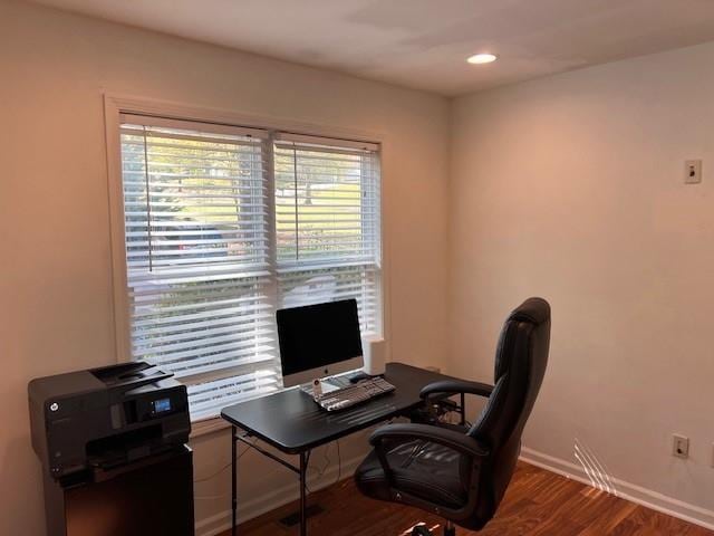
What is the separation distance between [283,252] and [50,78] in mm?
1301

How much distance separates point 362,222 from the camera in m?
3.30

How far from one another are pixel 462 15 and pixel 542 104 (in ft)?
4.04

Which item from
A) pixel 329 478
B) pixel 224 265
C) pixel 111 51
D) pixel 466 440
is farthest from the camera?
pixel 329 478

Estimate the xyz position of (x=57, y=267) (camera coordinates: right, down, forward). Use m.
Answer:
(-1.19, 0.00, 2.15)

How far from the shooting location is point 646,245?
9.34 ft

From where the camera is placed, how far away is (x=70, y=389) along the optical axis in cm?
189

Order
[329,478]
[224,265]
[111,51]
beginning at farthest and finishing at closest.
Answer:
[329,478], [224,265], [111,51]

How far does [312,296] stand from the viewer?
10.0 ft

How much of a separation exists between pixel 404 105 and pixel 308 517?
2.47 metres

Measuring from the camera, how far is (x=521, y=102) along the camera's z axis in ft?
10.9

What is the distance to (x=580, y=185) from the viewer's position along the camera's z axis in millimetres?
3088

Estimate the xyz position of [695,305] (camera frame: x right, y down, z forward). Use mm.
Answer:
(1692, 187, 2705)

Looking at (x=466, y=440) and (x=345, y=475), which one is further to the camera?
(x=345, y=475)

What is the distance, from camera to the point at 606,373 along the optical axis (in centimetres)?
306

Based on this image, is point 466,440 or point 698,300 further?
point 698,300

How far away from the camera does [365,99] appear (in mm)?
3209

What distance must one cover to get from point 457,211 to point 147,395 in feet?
8.04

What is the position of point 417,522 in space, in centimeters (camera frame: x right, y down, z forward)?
(31, 130, 277)

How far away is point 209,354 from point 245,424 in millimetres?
513

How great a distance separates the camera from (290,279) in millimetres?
2945

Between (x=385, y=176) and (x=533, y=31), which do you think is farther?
(x=385, y=176)

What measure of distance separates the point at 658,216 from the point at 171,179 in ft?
7.98
